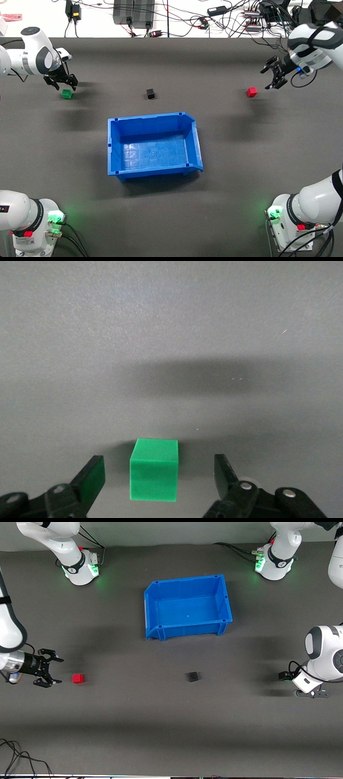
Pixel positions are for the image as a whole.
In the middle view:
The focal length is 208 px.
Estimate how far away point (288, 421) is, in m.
0.176
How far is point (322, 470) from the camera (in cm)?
18.6
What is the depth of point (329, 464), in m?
0.185
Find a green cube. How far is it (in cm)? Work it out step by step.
Location: (154, 470)
Opposite edges: (152, 500), (155, 438)
Span in the image = sqrt((155 - 152)^2 + (500 - 438)^2) = 62 px
True span: about 4.8 cm
Distance = focal length * true span / span in the image = 208 * 4.8 / 62 = 16.1 cm
